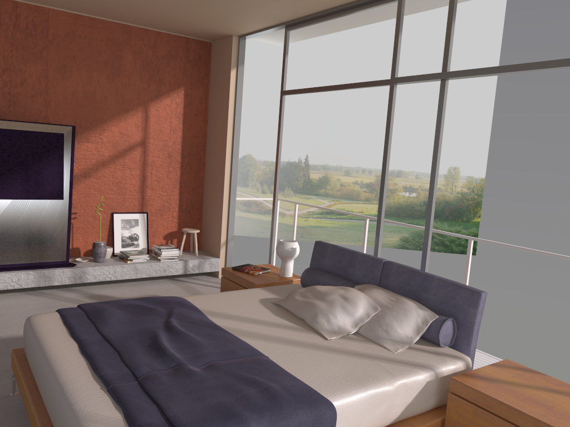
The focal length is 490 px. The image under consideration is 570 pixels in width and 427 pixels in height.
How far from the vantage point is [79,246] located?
19.9ft

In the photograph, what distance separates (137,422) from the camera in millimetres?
1990

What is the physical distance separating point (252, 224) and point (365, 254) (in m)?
19.9

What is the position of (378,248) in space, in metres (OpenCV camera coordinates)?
(0.83, 0.31, 4.38)

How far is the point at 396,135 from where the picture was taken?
2275 centimetres

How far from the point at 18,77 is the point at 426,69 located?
65.4ft

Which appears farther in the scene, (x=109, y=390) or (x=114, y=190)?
(x=114, y=190)

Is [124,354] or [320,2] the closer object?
[124,354]

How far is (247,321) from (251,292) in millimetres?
716

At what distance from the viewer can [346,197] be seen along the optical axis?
2323cm

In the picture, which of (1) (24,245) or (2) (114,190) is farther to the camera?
(2) (114,190)

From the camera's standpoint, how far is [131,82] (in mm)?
6158

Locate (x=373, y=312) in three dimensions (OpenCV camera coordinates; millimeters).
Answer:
(592, 658, 3289)

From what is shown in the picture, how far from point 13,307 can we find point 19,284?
1.18ft

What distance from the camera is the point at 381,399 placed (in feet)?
8.30

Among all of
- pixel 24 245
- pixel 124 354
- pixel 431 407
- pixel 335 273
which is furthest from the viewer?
pixel 24 245

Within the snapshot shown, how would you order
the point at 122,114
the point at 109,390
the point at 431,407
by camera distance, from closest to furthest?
1. the point at 109,390
2. the point at 431,407
3. the point at 122,114

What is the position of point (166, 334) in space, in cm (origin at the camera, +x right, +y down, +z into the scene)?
(-69, 71, 289)

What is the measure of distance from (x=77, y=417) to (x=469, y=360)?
86.5 inches

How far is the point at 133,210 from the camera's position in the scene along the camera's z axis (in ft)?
21.0

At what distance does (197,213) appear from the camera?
694 cm

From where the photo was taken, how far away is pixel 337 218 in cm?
2339

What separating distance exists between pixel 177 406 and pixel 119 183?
15.1ft
